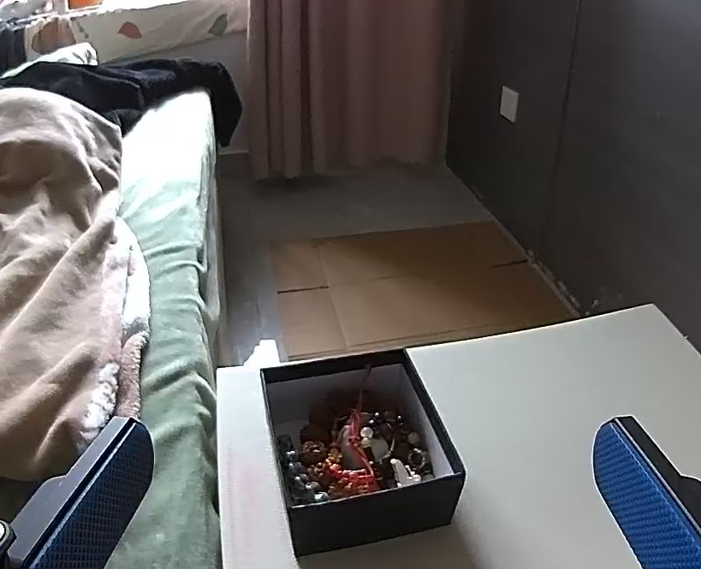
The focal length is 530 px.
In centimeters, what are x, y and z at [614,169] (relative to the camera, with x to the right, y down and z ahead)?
(55.4, -23.8, 99.0)

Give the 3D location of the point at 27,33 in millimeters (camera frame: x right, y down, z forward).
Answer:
(-1066, -805, 1345)

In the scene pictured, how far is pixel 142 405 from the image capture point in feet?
1.299

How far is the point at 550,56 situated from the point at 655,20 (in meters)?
0.376

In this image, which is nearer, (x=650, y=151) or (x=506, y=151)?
(x=650, y=151)

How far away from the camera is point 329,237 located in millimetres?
1488

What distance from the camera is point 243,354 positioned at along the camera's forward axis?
1.096m

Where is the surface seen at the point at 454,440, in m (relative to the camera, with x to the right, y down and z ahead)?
(0.076, 0.116, 0.373)

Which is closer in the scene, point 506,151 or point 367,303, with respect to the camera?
point 367,303

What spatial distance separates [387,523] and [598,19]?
108.4 cm

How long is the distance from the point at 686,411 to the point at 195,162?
78.7cm

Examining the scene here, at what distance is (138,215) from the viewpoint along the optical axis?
67.2cm

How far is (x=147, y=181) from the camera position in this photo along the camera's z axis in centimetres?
75.9

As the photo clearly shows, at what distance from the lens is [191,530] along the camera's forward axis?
31.2cm

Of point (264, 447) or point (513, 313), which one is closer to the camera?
point (264, 447)

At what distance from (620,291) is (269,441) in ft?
3.018

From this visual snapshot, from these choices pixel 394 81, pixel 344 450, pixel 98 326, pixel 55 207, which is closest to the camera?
pixel 344 450

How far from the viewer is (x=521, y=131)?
134.1 cm

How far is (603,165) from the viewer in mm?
1024

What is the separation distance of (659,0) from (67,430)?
42.59 inches

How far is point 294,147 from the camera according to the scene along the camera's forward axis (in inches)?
64.70

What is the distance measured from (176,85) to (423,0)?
81.3 centimetres

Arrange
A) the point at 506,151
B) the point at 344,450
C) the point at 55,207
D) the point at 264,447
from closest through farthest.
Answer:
the point at 344,450
the point at 264,447
the point at 55,207
the point at 506,151
